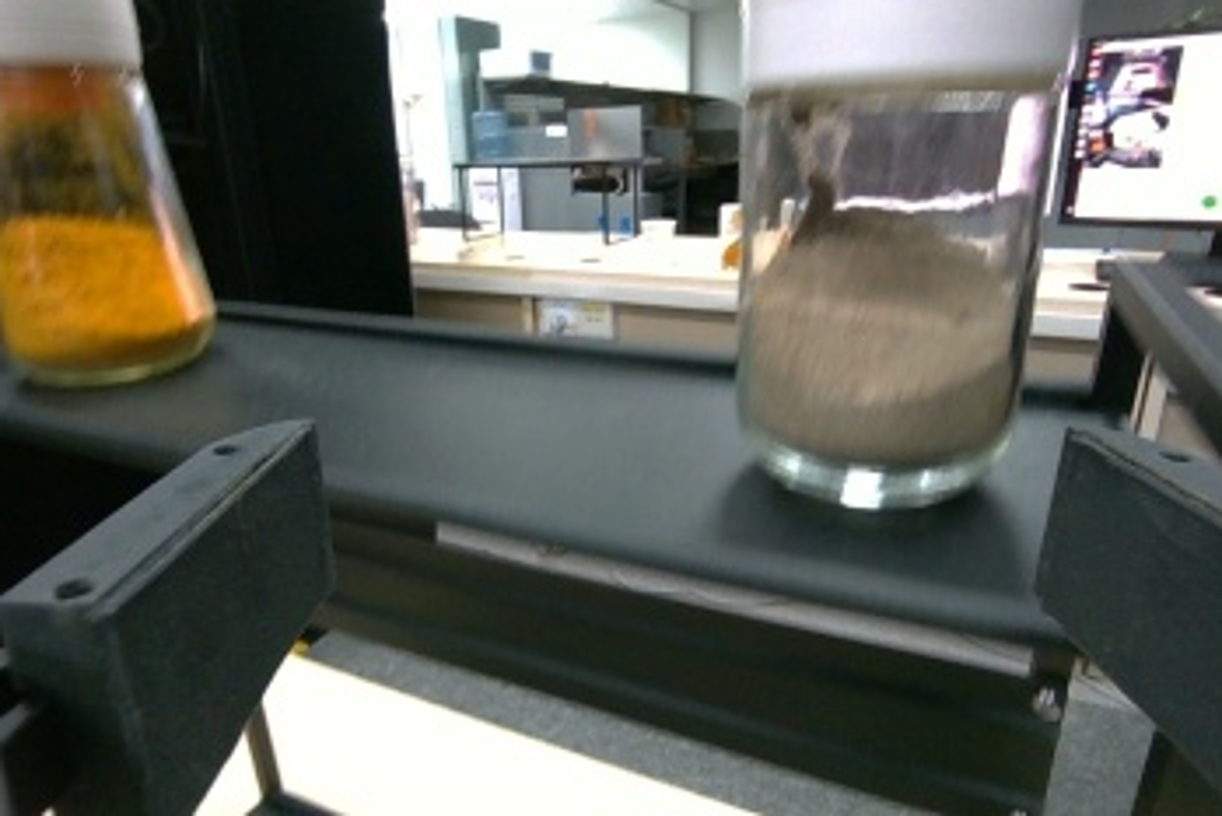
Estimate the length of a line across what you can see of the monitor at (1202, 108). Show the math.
Actual span ~ 37.9 cm
Edge pixels: (1202, 33), (1202, 225)
Span in the image = 225 - 33 = 192 px
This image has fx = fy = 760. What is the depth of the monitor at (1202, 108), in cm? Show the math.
Distance from the camera = focal length * actual span / span in the image = 760 * 37.9 / 192 = 150.0 cm
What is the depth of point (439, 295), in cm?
182.0
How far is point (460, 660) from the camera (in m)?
0.30
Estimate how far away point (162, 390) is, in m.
0.23
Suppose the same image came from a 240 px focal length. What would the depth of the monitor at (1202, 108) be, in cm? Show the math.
Distance from the camera = focal length * actual span / span in the image = 240 * 37.9 / 192 = 47.4 cm
